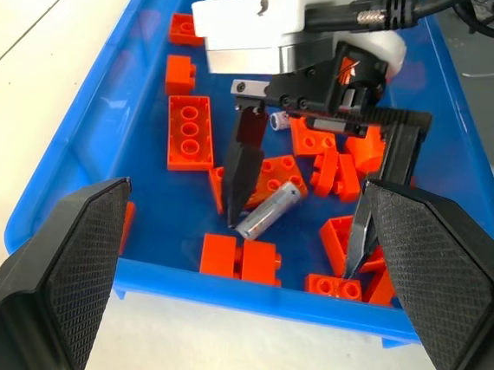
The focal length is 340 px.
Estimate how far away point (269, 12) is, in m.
0.111
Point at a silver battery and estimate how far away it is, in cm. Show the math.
Location: (287, 196)
Edges: (242, 236), (296, 187)
Span in pixels = √((296 − 242)² + (236 − 187)²) = 73 px
Physical span ≈ 4.4 cm
Depth = focal length × physical span / span in pixels = 340 × 4.4 / 73 = 20.5 cm
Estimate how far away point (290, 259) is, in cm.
20.0
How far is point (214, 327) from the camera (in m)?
0.181
